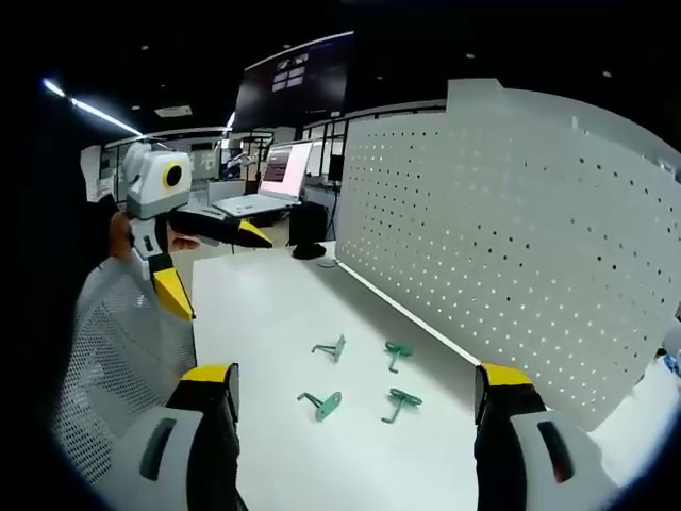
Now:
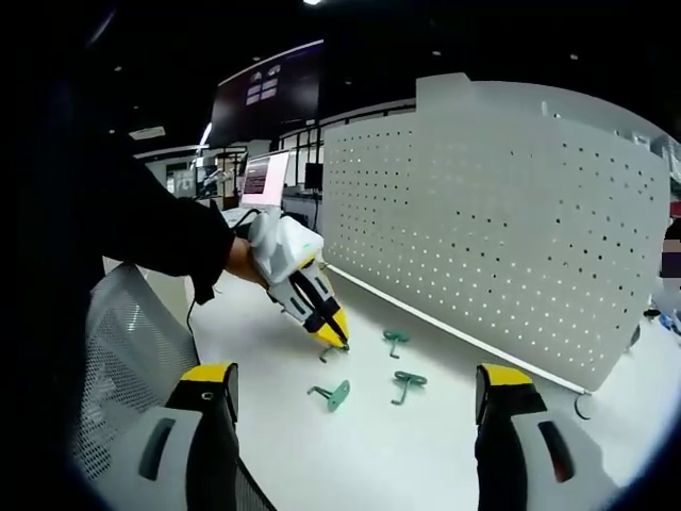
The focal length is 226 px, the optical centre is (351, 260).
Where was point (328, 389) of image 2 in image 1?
[319, 397]
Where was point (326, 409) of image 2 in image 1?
[314, 417]
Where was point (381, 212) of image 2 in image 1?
[399, 215]
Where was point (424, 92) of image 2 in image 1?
[455, 94]
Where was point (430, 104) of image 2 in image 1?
[460, 108]
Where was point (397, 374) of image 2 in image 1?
[392, 391]
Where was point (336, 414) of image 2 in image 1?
[324, 424]
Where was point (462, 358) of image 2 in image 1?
[462, 379]
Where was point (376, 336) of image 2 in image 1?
[377, 347]
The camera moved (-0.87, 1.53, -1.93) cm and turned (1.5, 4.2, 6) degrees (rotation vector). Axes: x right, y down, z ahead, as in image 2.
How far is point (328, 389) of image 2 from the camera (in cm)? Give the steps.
Match in image 1: (319, 397)
Lens distortion: too large to triangulate
Depth by eye ≈ 25.0 cm
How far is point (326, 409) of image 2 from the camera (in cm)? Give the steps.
Match in image 1: (314, 417)
Lens distortion: too large to triangulate
Depth by eye ≈ 22.1 cm
